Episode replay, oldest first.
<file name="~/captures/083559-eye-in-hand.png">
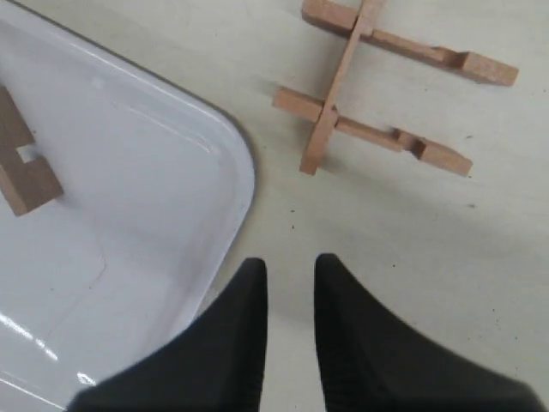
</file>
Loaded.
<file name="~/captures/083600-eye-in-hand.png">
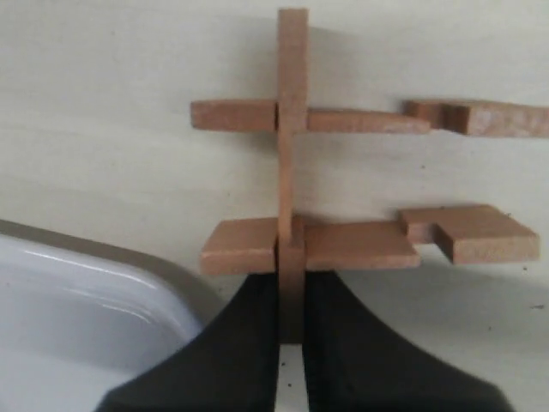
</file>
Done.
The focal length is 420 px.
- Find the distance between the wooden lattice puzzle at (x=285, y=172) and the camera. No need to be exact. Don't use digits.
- Nine centimetres.
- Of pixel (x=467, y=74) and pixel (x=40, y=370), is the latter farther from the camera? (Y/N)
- Y.
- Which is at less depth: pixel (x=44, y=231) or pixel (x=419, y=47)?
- Pixel (x=419, y=47).
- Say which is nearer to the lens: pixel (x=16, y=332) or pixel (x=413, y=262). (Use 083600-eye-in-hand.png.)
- Pixel (x=413, y=262).
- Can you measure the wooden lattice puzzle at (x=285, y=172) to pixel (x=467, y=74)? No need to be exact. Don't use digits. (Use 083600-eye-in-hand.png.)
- Five centimetres.
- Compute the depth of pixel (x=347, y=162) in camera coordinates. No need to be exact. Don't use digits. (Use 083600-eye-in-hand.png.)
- Eleven centimetres.
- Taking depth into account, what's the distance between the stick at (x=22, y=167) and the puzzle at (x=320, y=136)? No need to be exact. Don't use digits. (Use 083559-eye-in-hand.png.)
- Twelve centimetres.
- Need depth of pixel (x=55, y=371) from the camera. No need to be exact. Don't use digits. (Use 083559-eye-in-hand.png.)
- Twenty-two centimetres.
